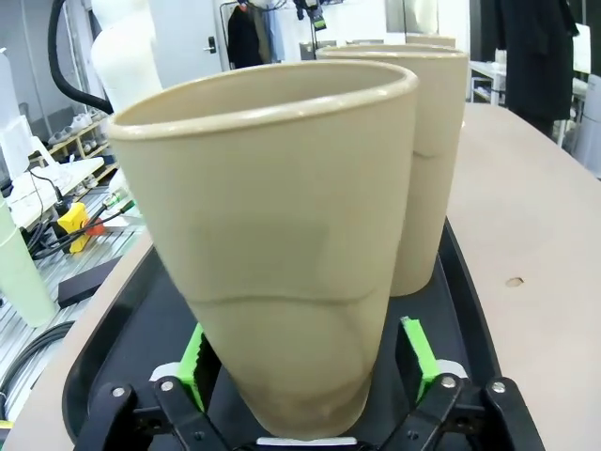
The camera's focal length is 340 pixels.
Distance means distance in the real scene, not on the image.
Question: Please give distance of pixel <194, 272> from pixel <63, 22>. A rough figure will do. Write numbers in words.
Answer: three hundred sixty-seven centimetres

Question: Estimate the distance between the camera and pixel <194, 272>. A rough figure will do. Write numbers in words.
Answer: eight centimetres

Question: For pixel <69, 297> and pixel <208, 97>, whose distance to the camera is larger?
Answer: pixel <69, 297>

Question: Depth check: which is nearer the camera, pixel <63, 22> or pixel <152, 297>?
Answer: pixel <152, 297>

